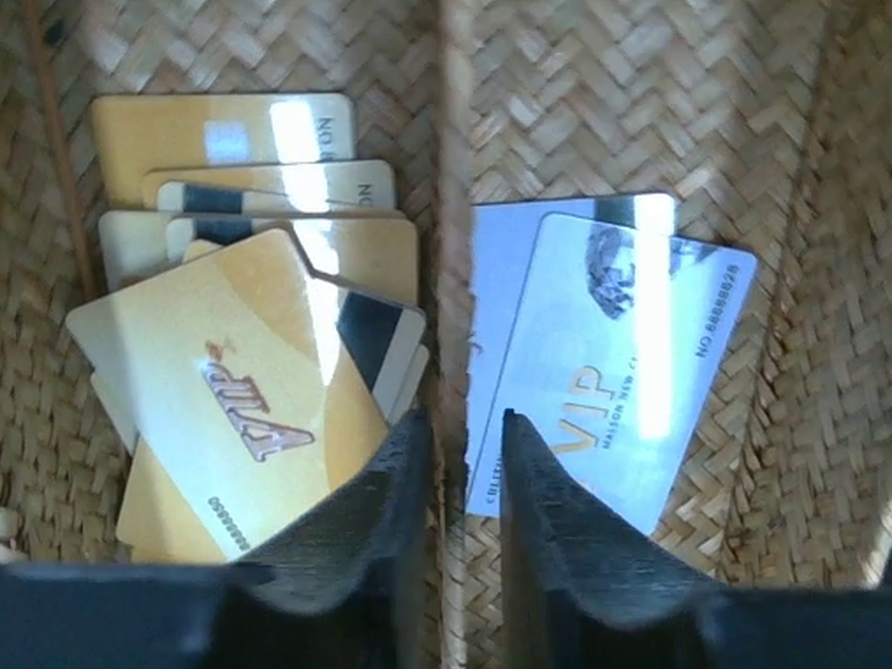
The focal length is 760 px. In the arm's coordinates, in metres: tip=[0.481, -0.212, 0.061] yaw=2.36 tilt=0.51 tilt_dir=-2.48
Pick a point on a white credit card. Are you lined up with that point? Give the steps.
White credit card: at (632, 294)
Going straight down, the gripper lands at: (456, 353)
Gap right in the image ≈ 0.042 m
Gap up in the image ≈ 0.013 m
Image right, in the arm's axes = (cos(yaw), sin(yaw)) = (cos(2.36), sin(2.36)) = (-0.710, 0.704)
Image up, in the arm's axes = (-sin(yaw), cos(yaw)) = (-0.704, -0.710)
Move = gap right * image right + gap up * image up = 0.042 * (-0.710, 0.704) + 0.013 * (-0.704, -0.710) = (-0.039, 0.020) m
Target = tip + move = (0.481, -0.212) + (-0.039, 0.020) = (0.442, -0.192) m
Length of the move = sqrt((-0.039)^2 + 0.020^2) = 0.044 m
Lined up (within 0.02 m)? 0.044 >= 0.02, so no
